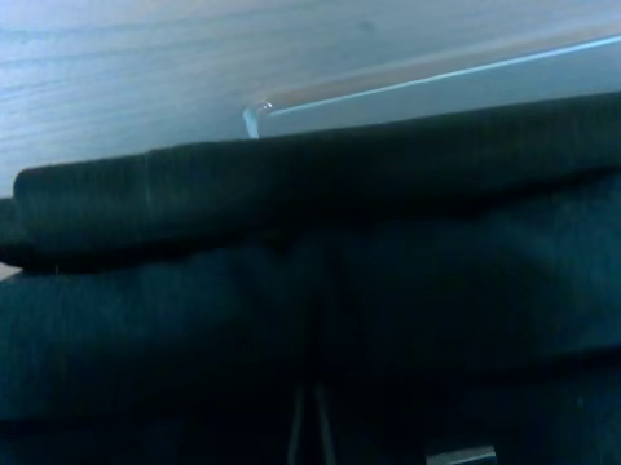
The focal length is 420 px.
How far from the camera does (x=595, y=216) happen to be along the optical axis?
6.26 inches

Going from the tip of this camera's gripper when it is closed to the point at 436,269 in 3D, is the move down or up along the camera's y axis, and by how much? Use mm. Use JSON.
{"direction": "up", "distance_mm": 20}

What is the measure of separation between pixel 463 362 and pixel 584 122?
0.326ft

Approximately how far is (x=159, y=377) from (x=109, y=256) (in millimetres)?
50

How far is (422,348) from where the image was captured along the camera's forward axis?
0.149 meters

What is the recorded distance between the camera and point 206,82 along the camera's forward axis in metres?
0.183

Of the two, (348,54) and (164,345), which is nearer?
(164,345)

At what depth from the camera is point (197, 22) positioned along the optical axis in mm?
188

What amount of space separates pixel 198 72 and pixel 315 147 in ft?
0.235

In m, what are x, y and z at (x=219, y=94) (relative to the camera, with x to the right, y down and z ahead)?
(-0.040, -0.060, 0.182)

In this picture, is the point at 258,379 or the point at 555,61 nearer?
the point at 258,379

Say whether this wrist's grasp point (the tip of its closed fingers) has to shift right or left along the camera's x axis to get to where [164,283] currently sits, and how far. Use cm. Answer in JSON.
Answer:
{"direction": "left", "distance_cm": 5.1}

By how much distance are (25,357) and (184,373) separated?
0.179ft

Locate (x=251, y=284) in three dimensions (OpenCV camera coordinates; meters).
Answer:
(-0.022, 0.019, 0.154)

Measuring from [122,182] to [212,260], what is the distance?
4.3 centimetres

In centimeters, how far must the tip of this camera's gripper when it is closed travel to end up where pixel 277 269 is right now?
6.6

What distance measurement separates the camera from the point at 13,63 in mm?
188

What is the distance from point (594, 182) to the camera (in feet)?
0.534

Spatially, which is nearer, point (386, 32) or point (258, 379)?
point (258, 379)

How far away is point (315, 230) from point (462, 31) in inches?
4.34

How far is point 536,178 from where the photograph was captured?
0.161 meters

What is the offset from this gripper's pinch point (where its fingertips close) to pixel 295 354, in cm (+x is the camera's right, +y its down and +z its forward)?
(-0.3, 0.9, 5.3)

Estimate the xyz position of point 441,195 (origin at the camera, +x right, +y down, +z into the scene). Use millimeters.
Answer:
(50, -14, 161)

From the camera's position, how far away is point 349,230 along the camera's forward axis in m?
0.162

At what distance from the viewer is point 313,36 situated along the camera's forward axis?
0.185 metres
